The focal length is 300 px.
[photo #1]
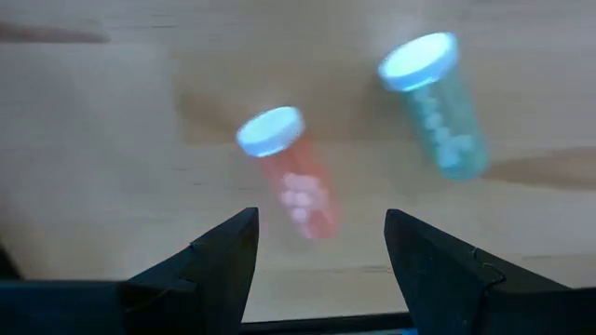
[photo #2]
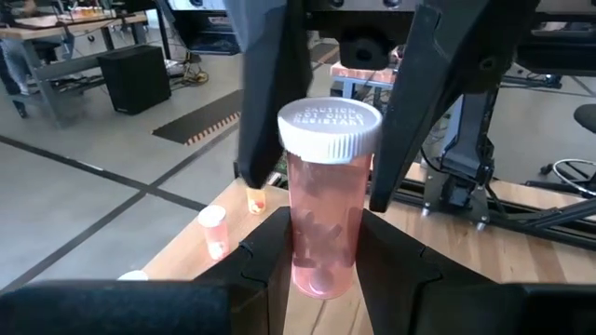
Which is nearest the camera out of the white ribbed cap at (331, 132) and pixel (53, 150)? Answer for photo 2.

The white ribbed cap at (331, 132)

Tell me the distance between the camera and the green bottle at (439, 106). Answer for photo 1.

~5.5in

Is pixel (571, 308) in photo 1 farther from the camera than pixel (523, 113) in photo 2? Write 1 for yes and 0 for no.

0

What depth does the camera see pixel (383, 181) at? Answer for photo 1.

~6.5in

